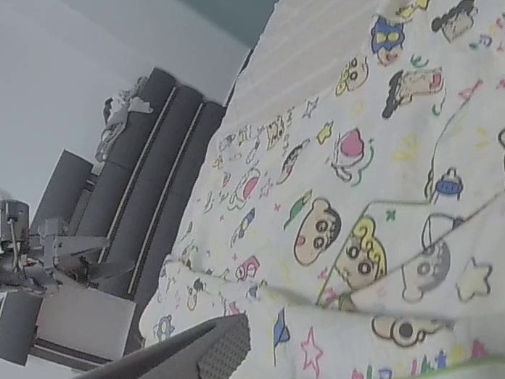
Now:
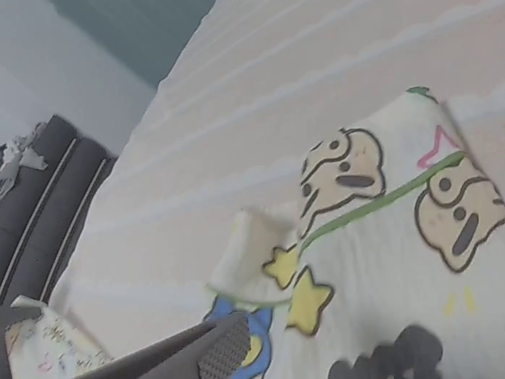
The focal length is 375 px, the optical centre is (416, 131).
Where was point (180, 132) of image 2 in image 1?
[314, 13]
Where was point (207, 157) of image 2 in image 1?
[344, 9]
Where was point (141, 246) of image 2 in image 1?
[302, 66]
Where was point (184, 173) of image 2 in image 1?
[328, 23]
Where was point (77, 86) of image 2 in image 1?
[174, 43]
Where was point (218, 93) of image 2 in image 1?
out of view
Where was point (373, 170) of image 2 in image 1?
out of view
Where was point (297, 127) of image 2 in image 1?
out of view
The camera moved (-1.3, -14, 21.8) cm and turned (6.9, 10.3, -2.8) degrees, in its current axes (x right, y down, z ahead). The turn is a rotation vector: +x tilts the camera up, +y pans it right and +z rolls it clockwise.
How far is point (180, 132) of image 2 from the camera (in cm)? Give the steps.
Same point in image 1: (314, 13)
Lens distortion: too large to triangulate
Depth ≈ 37.1 cm
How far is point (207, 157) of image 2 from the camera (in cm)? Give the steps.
Same point in image 1: (344, 9)
Lens distortion: too large to triangulate
Depth ≈ 28.8 cm
